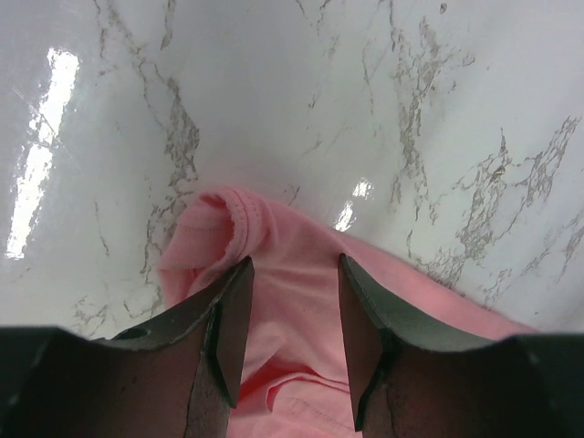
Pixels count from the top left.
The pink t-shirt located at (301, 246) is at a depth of fifteen centimetres.
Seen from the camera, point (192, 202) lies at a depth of thirteen centimetres.
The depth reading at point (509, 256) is twenty-two centimetres.
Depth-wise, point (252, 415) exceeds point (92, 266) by five centimetres.
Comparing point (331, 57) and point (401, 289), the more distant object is point (401, 289).
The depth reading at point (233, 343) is ten centimetres.
